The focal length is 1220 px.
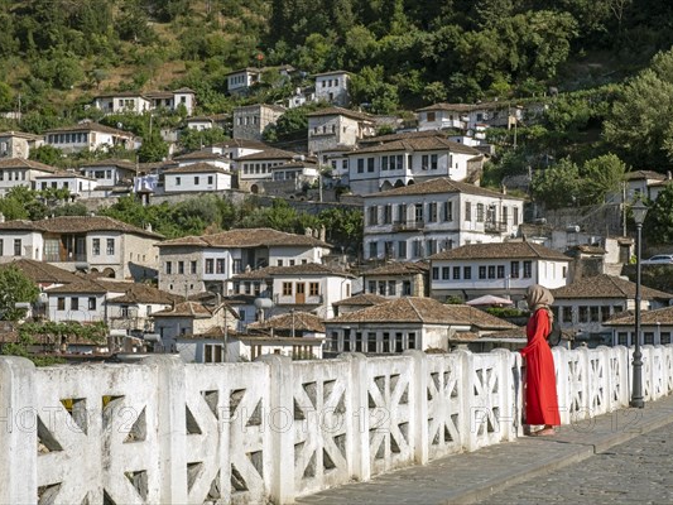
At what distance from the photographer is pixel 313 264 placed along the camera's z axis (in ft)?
233

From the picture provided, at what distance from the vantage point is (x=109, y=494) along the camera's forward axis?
7388 millimetres

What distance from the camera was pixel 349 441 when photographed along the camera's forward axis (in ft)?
34.5

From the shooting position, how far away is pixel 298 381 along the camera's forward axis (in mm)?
9611

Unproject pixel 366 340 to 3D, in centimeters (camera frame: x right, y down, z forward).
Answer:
(143, 415, 5768)

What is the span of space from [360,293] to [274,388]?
205 ft

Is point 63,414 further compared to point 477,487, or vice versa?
point 477,487

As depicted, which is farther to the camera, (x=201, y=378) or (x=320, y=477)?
(x=320, y=477)

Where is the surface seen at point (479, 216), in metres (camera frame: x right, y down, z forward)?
(9.06, -2.28, 77.34)

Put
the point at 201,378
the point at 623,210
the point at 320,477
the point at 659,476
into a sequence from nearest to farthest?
the point at 201,378, the point at 320,477, the point at 659,476, the point at 623,210

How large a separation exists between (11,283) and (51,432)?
216 ft

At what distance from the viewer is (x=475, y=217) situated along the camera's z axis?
77219 millimetres

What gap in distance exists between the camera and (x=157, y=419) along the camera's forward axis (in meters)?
7.89

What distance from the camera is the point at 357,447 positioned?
10.7 m

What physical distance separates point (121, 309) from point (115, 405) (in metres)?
64.5

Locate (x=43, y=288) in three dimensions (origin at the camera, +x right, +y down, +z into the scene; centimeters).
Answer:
(-1803, 222, 7507)

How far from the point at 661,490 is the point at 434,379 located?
2.50 metres

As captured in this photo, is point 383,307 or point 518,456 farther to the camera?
point 383,307

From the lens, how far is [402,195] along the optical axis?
77860 mm

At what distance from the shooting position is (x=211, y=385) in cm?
845

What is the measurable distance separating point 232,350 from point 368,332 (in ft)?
21.3

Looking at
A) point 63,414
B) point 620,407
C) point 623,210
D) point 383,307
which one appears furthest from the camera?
point 623,210

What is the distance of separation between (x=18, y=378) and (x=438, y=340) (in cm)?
5019
